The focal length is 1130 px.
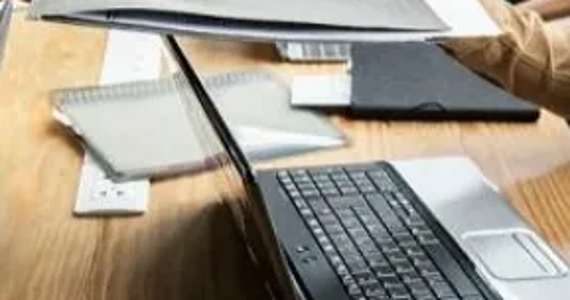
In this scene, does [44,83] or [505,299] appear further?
[44,83]

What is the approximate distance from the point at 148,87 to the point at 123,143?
15cm

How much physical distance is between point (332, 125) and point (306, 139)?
5 cm

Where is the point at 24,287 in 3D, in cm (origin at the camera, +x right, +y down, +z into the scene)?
(-23, 12, 100)

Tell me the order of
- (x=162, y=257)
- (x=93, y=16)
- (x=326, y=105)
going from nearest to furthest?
(x=93, y=16)
(x=162, y=257)
(x=326, y=105)

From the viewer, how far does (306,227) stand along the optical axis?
1057mm

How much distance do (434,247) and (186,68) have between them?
0.91ft

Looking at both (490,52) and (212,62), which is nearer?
(490,52)

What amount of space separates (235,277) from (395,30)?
0.28 m

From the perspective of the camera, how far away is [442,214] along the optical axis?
1107mm

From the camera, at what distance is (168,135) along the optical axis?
1248mm

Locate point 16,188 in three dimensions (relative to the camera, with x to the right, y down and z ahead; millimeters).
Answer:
(-278, 40, 1162)

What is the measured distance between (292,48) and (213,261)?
1.58 ft

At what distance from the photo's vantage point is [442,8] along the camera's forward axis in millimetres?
1036

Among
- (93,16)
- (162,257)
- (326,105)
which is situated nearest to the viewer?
(93,16)

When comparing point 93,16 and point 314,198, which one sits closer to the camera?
point 93,16

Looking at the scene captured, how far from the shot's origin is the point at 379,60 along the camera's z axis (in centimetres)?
141

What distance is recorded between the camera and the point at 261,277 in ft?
3.29

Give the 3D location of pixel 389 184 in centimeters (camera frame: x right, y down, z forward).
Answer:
(10, 3, 114)

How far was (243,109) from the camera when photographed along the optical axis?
1321 mm

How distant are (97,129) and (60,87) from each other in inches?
6.3

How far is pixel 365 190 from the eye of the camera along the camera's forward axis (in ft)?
3.70

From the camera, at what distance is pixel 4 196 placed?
1147mm
